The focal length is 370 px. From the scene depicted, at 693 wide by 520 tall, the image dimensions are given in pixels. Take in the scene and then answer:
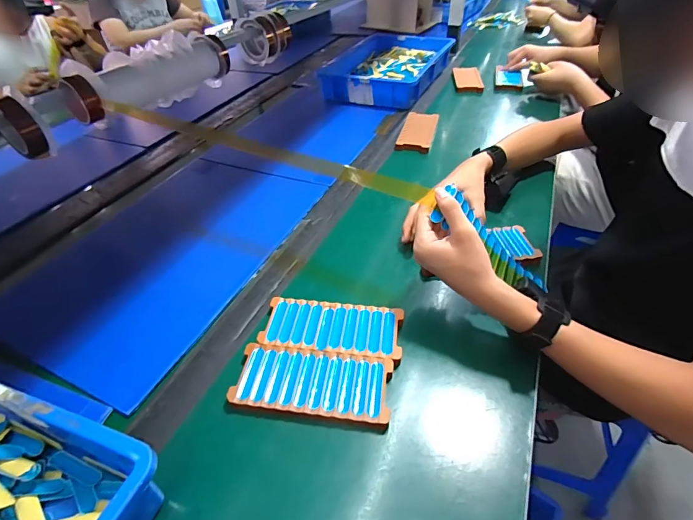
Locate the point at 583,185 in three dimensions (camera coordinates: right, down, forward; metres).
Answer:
(0.603, -0.190, 0.952)

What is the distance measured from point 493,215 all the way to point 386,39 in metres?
0.862

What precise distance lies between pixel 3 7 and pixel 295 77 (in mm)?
954

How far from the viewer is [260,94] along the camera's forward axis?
3.610 ft

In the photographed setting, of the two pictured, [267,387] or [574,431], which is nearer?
[267,387]

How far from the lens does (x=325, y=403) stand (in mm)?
401

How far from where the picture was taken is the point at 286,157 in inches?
33.32

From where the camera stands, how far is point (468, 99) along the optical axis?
1055 millimetres

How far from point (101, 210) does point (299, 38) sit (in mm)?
1493

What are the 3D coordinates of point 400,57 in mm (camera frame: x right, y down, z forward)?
(164, -625, 1133)

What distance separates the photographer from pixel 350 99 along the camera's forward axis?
3.231ft

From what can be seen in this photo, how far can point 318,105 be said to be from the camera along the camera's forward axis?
3.294 feet

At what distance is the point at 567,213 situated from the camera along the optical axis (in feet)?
3.352

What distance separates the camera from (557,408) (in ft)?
2.245

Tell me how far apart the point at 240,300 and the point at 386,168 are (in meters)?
0.408

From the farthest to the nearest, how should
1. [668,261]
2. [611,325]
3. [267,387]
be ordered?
1. [611,325]
2. [668,261]
3. [267,387]

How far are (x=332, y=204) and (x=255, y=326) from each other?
0.275 meters

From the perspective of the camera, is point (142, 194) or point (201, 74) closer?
point (142, 194)

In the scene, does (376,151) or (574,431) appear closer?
(376,151)

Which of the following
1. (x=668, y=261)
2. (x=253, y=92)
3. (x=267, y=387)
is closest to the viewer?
(x=267, y=387)

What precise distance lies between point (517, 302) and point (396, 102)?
0.713 metres

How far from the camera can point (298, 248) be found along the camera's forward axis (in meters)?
0.596

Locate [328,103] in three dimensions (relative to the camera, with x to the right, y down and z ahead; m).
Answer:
(-0.049, -0.426, 1.003)
